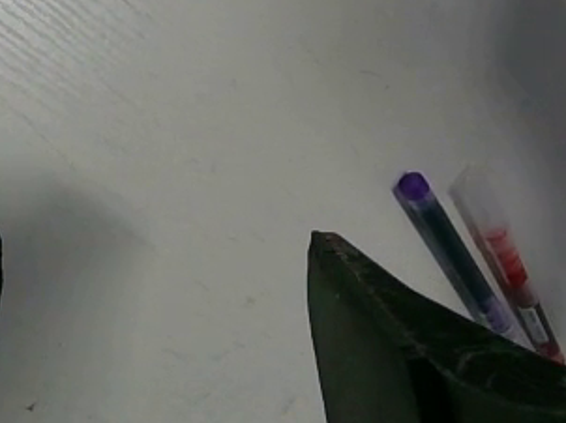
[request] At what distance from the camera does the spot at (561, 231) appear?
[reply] Around 14 inches.
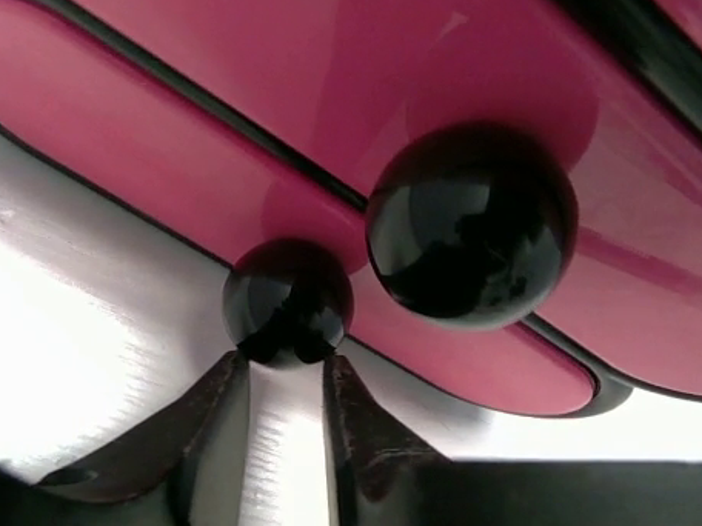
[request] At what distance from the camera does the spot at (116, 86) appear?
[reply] Around 4 inches.
